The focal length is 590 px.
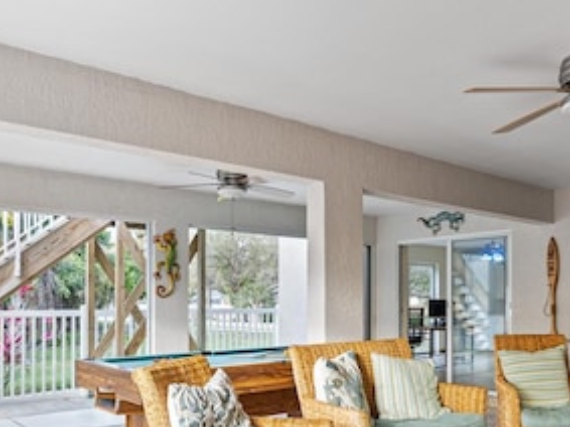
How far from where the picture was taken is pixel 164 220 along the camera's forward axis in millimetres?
6644

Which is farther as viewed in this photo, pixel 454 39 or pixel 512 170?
pixel 512 170

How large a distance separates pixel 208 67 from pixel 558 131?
265cm

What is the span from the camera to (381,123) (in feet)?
14.2

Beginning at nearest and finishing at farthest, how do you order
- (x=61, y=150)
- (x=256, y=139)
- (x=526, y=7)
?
1. (x=526, y=7)
2. (x=256, y=139)
3. (x=61, y=150)

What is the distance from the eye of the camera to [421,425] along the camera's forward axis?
138 inches

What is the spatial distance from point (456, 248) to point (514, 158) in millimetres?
2808

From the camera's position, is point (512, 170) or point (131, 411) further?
point (512, 170)

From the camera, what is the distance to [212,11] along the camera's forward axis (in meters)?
2.81

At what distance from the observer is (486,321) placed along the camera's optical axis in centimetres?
732

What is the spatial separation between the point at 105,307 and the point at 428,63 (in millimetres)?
6135

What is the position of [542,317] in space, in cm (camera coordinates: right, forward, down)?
(300, 649, 120)

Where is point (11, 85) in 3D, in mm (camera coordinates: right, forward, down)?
(-1343, 3226, -610)

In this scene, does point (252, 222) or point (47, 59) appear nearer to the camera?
point (47, 59)

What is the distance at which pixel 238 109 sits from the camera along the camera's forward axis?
4046 millimetres

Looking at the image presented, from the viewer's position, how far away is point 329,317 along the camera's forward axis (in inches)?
170

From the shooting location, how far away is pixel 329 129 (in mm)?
4494

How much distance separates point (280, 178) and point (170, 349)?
300 centimetres

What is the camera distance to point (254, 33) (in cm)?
299

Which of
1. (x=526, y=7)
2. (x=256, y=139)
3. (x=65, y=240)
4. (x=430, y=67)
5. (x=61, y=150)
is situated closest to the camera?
(x=526, y=7)

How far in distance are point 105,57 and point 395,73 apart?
1.56 meters

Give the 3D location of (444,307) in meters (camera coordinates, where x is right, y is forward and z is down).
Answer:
(2.20, 7.82, 1.29)

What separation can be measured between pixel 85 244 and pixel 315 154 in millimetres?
4626
